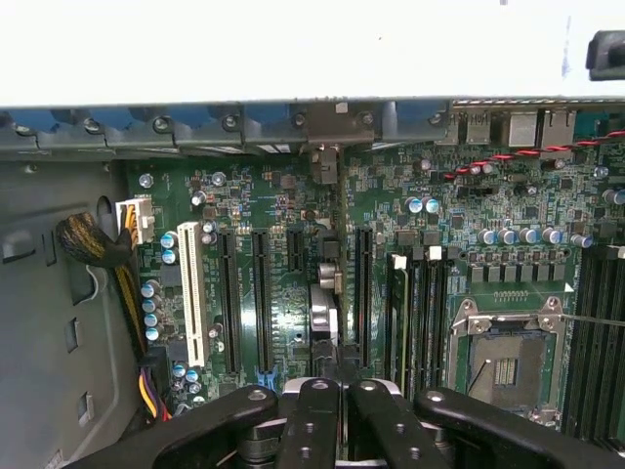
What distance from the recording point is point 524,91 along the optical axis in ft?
0.25

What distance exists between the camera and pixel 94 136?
11.2 cm

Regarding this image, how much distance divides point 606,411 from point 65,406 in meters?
0.33

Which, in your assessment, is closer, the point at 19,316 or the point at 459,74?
the point at 459,74

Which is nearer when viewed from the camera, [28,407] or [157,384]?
[28,407]

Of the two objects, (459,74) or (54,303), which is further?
(54,303)

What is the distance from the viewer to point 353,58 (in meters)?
0.07

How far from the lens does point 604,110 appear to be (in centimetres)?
20.8

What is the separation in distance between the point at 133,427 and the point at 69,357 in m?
0.07

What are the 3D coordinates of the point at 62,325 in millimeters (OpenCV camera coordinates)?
(-110, 38, 168)

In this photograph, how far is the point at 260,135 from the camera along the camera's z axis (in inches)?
4.51

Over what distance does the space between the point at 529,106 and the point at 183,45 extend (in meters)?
0.18

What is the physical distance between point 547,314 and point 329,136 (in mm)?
211

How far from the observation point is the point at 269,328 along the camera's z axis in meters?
0.24

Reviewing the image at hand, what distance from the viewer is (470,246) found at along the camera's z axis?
0.23 meters

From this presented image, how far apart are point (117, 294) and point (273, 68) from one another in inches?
7.51

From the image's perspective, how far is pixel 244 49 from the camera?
71mm

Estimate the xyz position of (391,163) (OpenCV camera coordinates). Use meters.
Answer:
(0.047, -0.044, 0.225)

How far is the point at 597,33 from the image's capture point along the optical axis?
2.91 inches

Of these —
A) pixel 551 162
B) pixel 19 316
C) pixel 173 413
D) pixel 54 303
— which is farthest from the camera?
pixel 173 413

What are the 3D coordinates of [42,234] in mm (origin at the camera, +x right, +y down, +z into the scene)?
(-110, -2, 156)

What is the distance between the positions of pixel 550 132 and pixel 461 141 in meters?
0.04

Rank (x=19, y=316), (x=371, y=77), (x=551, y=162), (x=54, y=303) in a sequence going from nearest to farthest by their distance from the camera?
1. (x=371, y=77)
2. (x=19, y=316)
3. (x=54, y=303)
4. (x=551, y=162)
